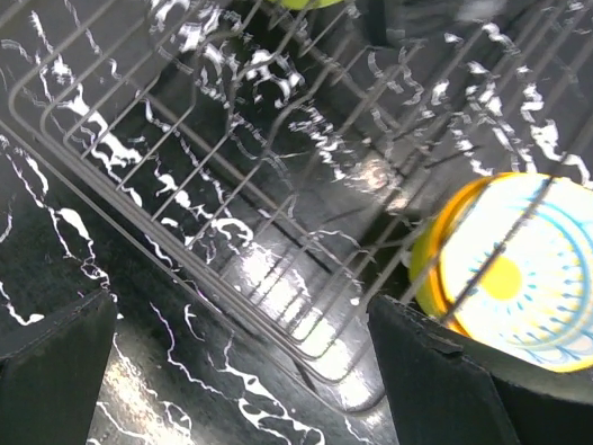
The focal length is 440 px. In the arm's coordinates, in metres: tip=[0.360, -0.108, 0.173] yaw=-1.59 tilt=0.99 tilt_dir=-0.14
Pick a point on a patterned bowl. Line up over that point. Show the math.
Patterned bowl: at (536, 306)
Going straight down, the gripper lands at: (203, 302)
Error right in the picture ≈ 0.224 m
Error up in the picture ≈ -0.003 m
Picture right, in the arm's axes = (cos(yaw), sin(yaw)) = (cos(-1.59), sin(-1.59)) = (-0.019, -1.000)
Picture up, in the arm's axes = (-sin(yaw), cos(yaw)) = (1.000, -0.019)
Move = error right × picture right + error up × picture up = 0.224 × (-0.019, -1.000) + (-0.003) × (1.000, -0.019) = (-0.007, -0.224) m
Target = tip + move = (0.360, -0.108) + (-0.007, -0.224) = (0.353, -0.332) m
Distance to move = √((-0.007)² + (-0.224)²) = 0.224 m
Lined up to begin with (within 0.02 m)? 0.224 ≥ 0.02, so no
